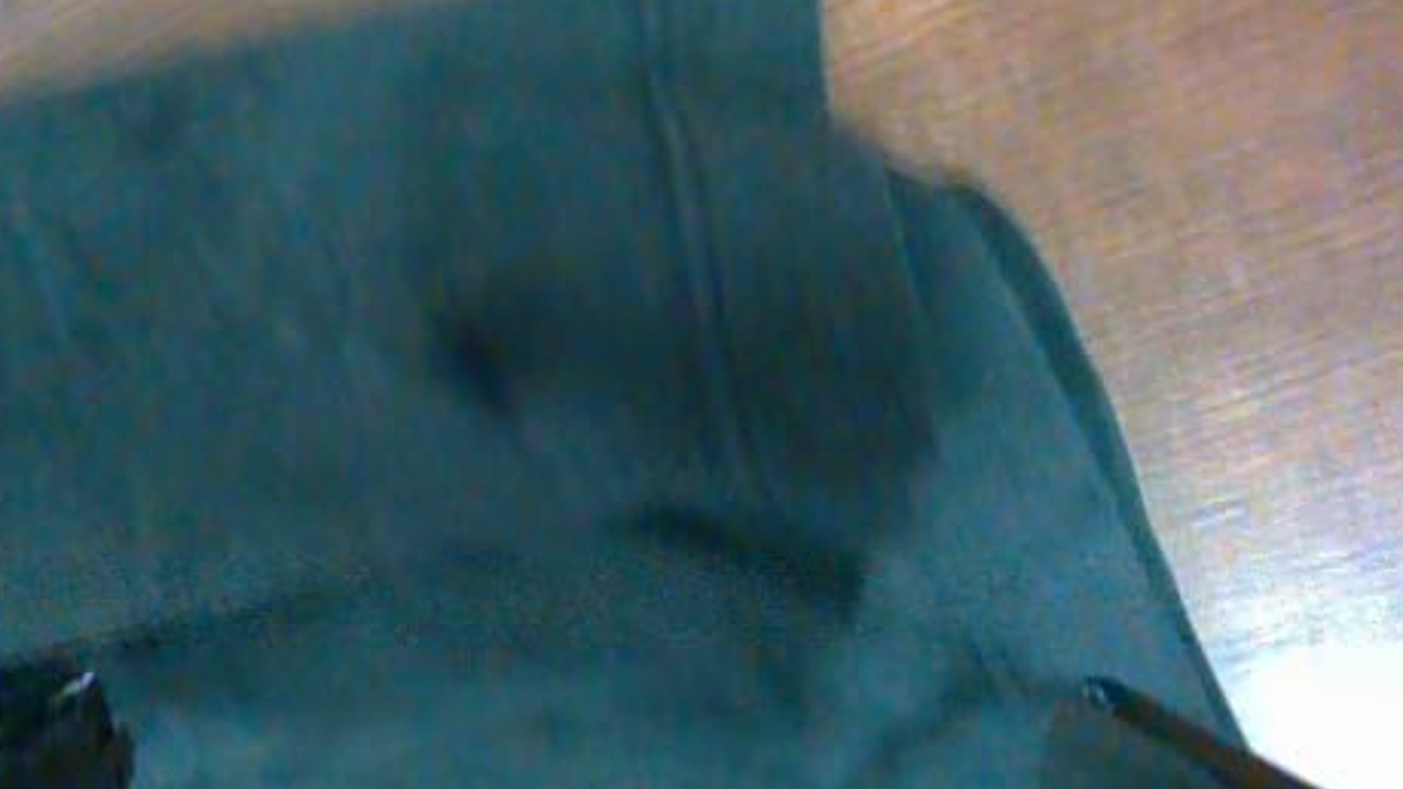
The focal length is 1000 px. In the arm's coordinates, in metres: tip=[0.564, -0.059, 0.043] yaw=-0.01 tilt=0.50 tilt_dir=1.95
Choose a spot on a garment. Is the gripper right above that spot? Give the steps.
Garment: pixel (411, 347)
Going straight down, the gripper lands at: (645, 626)
Offset right in the picture ≈ -0.034 m
Offset up in the picture ≈ 0.039 m
Picture right, in the arm's axes = (cos(yaw), sin(yaw)) = (cos(-0.01), sin(-0.01)) = (1.000, -0.010)
Picture up, in the arm's axes = (-sin(yaw), cos(yaw)) = (0.010, 1.000)
Move = offset right × picture right + offset up × picture up = -0.034 × (1.000, -0.010) + 0.039 × (0.010, 1.000) = (-0.034, 0.039) m
Goal = tip + move = (0.564, -0.059) + (-0.034, 0.039) = (0.530, -0.020) m
Length of the move = √((-0.034)² + 0.039²) = 0.052 m
Lined up (within 0.02 m)? 0.052 ≥ 0.02, so no
